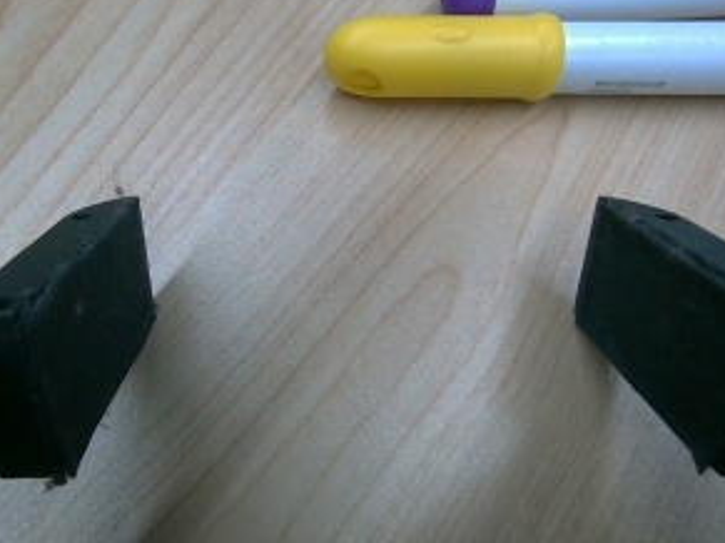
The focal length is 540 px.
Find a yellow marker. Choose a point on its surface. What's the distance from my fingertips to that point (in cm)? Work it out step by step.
Where the fingertips would meet: at (375, 275), depth ≈ 11.2 cm
Yellow marker: at (444, 58), depth ≈ 10.6 cm
Forward = object depth − fingertip depth = 10.6 − 11.2 = -0.6 cm
Right of the fingertips ≈ 1.3 cm
Down from the fingertips ≈ -4.3 cm
Total distance = √(forward² + right² + down²) = √((-0.6)² + 1.3² + (-4.3)²) = 4.5 cm
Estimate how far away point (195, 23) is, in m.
0.128
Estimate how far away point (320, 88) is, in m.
0.120
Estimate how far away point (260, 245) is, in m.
0.104
